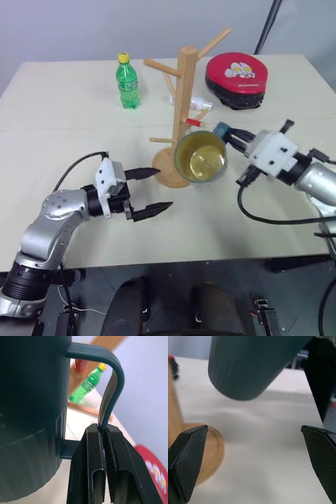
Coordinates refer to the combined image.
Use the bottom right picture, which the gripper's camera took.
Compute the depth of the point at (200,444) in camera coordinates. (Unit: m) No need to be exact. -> Approximately 0.08 metres.
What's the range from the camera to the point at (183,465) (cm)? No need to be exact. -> Approximately 6 centimetres.
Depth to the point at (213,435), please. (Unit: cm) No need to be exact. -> Approximately 23 centimetres.
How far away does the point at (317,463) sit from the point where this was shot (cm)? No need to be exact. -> Approximately 8 centimetres.
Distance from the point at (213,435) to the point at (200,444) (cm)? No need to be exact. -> Approximately 15 centimetres.
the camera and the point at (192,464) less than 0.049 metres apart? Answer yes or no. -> No.
